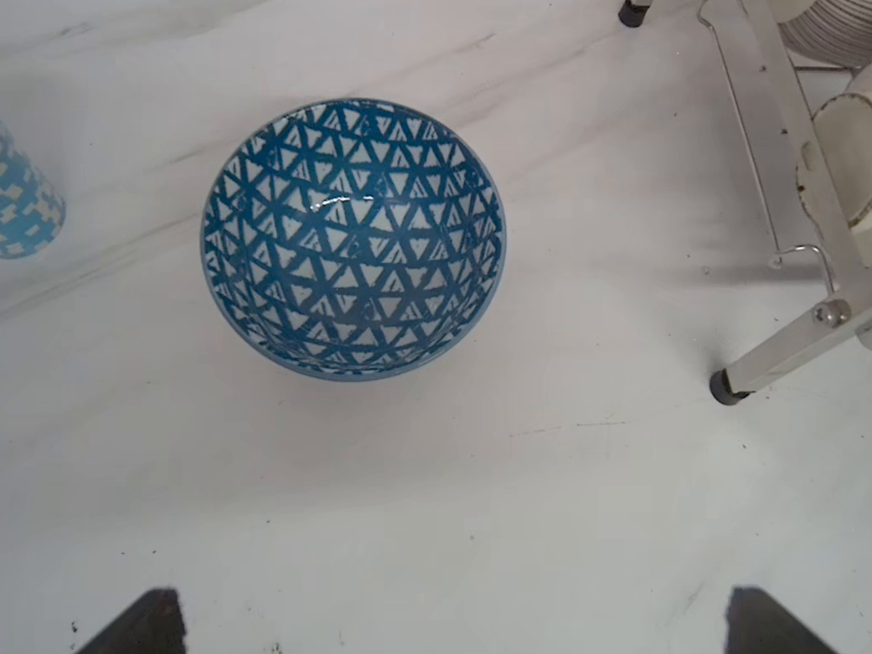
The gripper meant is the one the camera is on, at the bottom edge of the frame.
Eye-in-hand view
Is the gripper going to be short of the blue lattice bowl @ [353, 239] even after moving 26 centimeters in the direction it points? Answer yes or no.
No.

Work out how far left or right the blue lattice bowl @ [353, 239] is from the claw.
Left: 4.6 centimeters.

